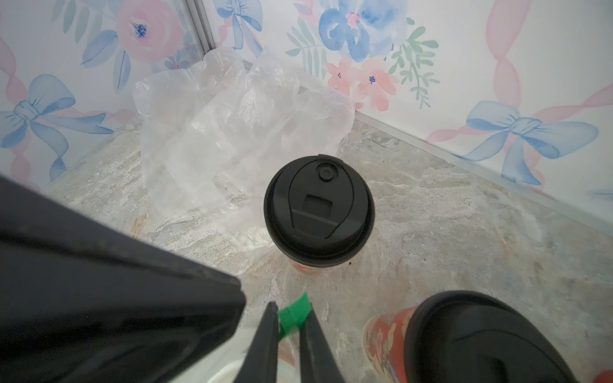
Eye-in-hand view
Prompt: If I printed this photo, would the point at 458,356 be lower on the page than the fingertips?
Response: yes

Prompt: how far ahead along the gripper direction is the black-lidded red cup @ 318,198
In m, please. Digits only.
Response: 0.09

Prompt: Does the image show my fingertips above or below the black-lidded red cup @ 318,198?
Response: below

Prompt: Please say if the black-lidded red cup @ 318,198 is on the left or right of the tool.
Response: right

